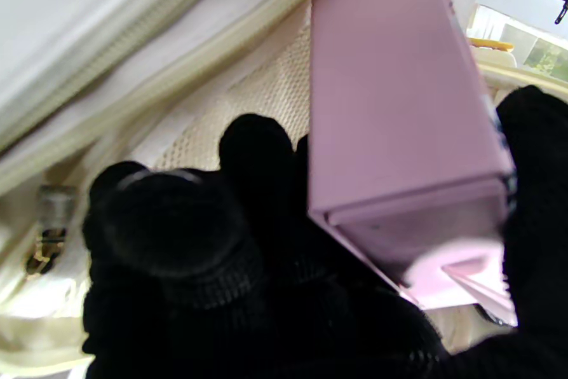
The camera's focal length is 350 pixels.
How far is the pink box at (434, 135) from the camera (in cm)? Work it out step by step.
True size: about 3.9 cm
Endpoints: (311, 135), (503, 136)
Size in pixels = sqrt((503 - 311)^2 + (136 - 135)^2) = 192 px
Distance = focal length * true size / size in pixels = 350 * 3.9 / 192 = 7.1 cm
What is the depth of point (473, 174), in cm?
6.3
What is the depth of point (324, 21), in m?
0.096
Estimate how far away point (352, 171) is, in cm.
7.3
